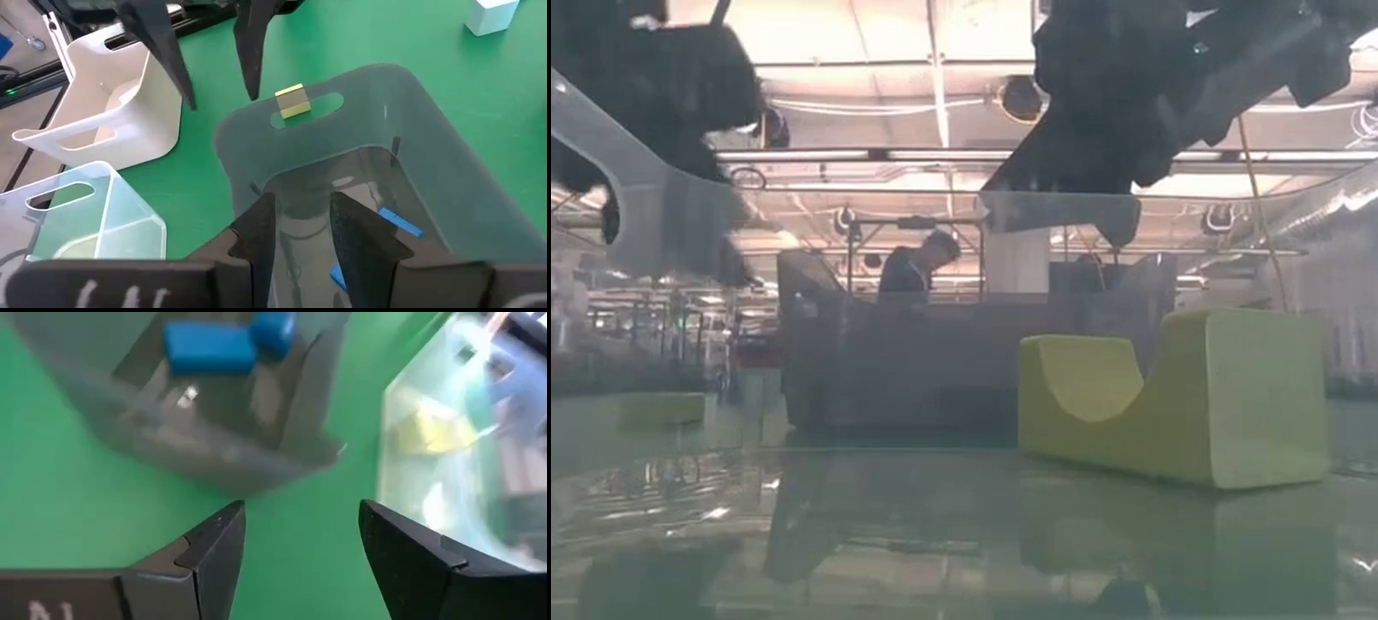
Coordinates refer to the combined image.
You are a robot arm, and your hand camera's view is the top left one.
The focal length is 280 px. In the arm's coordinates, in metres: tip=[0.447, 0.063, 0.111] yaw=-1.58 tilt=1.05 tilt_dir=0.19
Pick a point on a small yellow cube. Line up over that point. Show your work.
Small yellow cube: at (293, 101)
Where the gripper would land: (342, 273)
Gap right in the picture ≈ -0.008 m
Gap up in the picture ≈ 0.097 m
Picture right, in the arm's axes = (cos(yaw), sin(yaw)) = (cos(-1.58), sin(-1.58)) = (-0.009, -1.000)
Picture up, in the arm's axes = (-sin(yaw), cos(yaw)) = (1.000, -0.009)
Move = gap right * picture right + gap up * picture up = -0.008 * (-0.009, -1.000) + 0.097 * (1.000, -0.009) = (0.097, 0.007) m
Goal = tip + move = (0.447, 0.063) + (0.097, 0.007) = (0.544, 0.070) m
Length of the move = sqrt(0.097^2 + 0.007^2) = 0.097 m
Lined up to begin with (within 0.02 m)? 0.097 >= 0.02, so no
